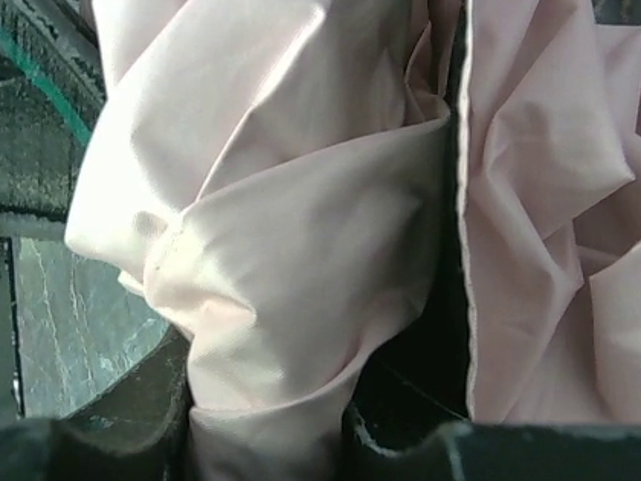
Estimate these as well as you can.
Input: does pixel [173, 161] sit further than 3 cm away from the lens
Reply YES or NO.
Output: YES
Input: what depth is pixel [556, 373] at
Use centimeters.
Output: 11.5 cm
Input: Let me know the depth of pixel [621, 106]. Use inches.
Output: 4.2 in
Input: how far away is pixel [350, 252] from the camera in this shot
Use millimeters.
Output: 85 mm
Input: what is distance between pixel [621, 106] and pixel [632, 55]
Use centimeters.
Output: 0.9 cm
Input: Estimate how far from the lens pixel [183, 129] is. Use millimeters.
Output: 78 mm
